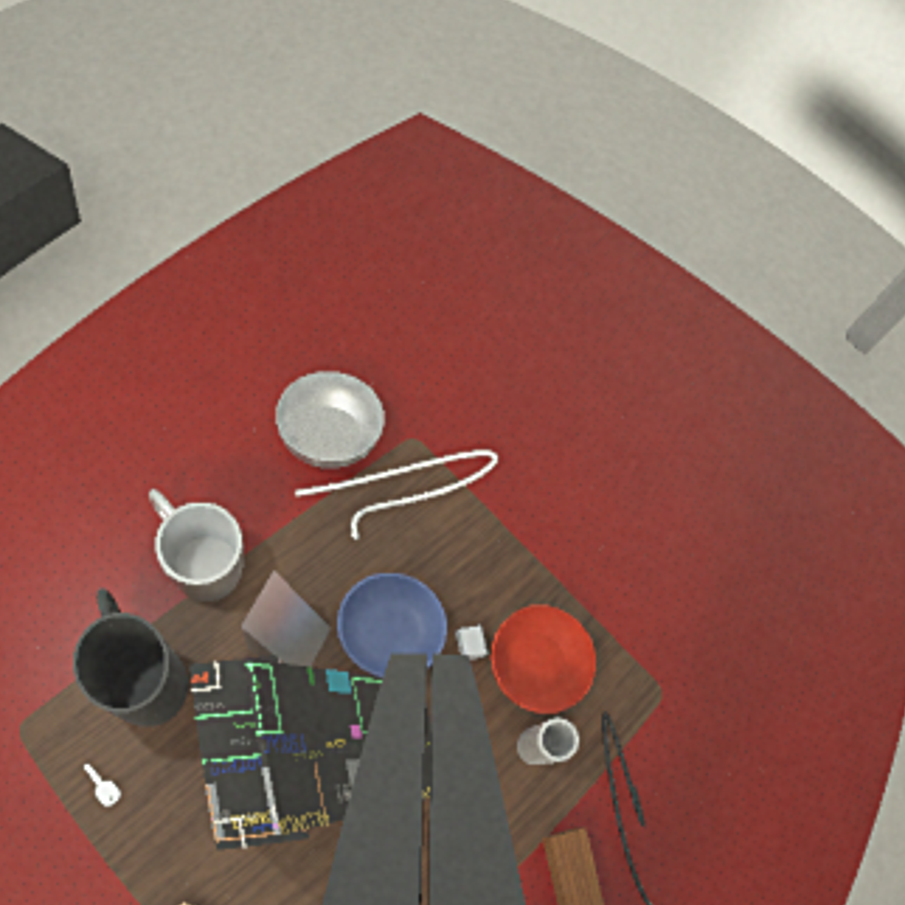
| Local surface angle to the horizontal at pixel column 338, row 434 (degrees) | 0° |
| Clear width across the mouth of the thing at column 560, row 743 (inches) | 1.2 inches |
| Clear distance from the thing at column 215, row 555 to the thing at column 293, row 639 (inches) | 1.4 inches |
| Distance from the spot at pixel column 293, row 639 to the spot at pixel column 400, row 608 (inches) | 4.2 inches |
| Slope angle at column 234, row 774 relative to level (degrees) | 0° |
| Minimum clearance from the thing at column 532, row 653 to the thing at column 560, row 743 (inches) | 0.4 inches |
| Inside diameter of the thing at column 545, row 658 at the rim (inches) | 3.9 inches |
